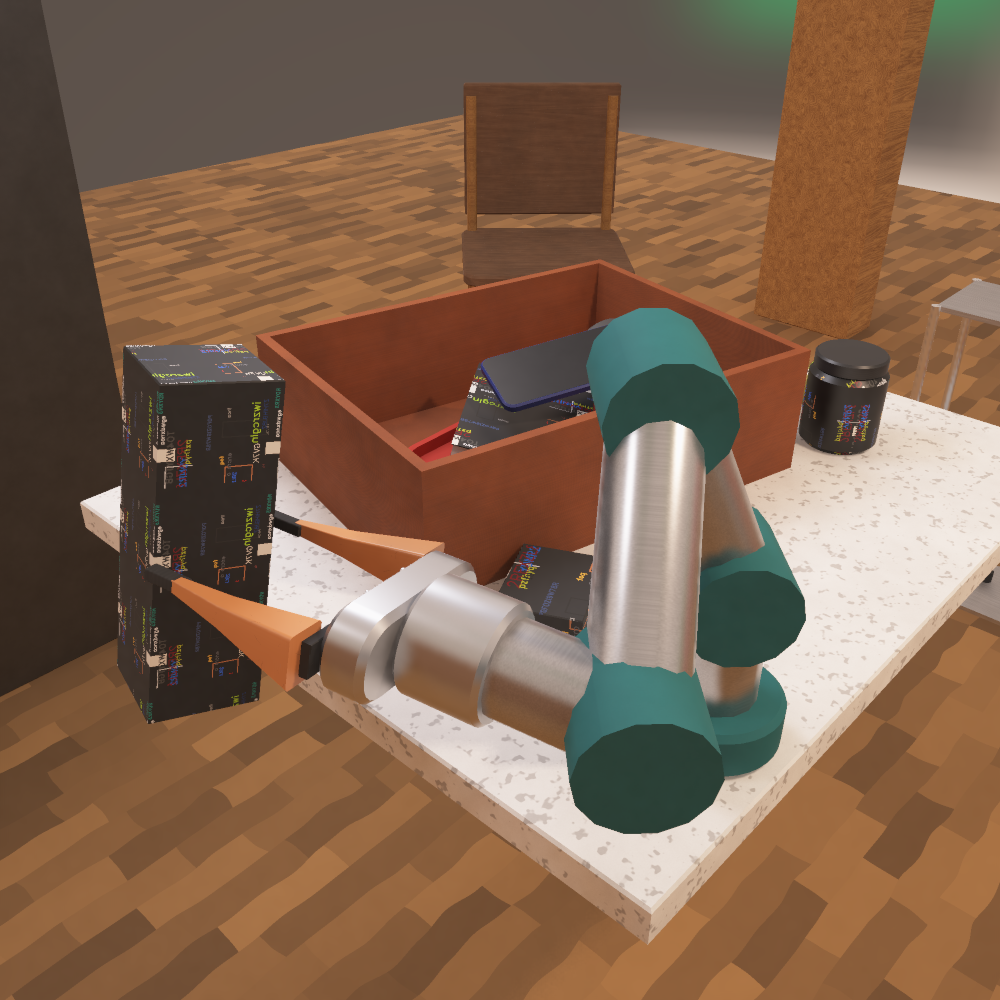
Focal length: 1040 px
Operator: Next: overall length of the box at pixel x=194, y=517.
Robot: Roughly 21.6 cm at its longest.
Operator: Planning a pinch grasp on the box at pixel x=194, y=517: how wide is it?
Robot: Probably around 8.9 cm.
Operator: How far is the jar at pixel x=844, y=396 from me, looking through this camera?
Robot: Somewhere near 97.4 cm.
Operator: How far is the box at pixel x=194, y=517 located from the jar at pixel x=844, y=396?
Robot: My estimate is 64.7 cm.
